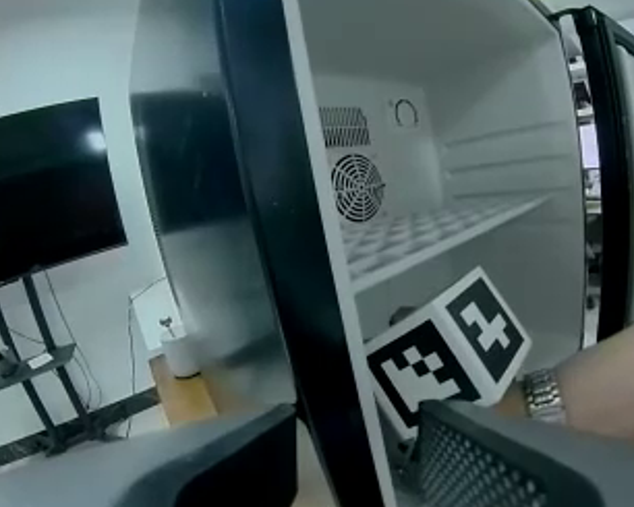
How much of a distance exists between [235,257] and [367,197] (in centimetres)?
26.7

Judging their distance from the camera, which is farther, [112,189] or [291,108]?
[112,189]

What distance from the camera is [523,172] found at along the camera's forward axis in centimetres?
34.3

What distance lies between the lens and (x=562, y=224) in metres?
0.320

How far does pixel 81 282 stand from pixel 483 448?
204.3cm

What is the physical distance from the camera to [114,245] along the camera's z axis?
1350 millimetres

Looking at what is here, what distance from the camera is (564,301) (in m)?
0.339

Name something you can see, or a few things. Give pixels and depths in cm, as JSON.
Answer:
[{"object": "side wall", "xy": [218, 226], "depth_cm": 12.9}]

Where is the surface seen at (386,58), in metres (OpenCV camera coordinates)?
(0.074, -0.221, 0.312)

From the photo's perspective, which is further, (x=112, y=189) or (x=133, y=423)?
(x=133, y=423)

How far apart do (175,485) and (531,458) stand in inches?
3.23

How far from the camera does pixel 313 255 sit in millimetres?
95

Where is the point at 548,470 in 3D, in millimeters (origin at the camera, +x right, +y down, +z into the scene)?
(51, 51, 51)

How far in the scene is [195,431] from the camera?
8.5cm

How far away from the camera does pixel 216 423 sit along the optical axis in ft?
0.302

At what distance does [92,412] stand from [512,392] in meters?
2.248

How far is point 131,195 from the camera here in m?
1.729

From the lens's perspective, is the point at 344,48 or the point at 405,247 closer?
the point at 405,247
